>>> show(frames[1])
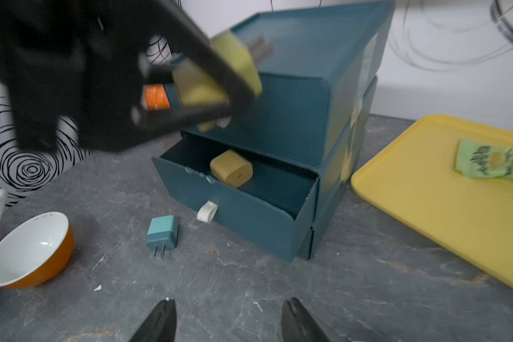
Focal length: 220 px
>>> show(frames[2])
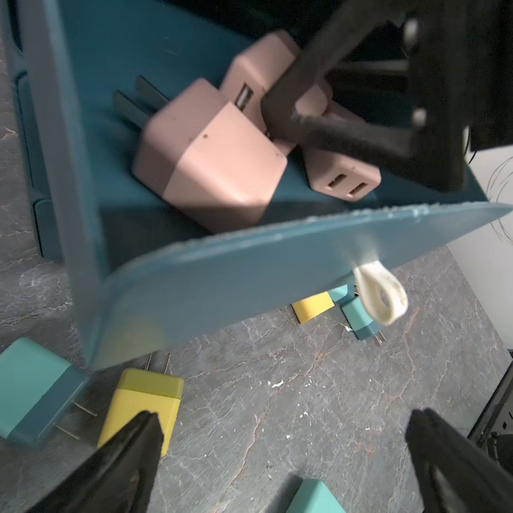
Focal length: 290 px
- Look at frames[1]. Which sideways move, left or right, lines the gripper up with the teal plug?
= left
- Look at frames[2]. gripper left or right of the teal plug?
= right
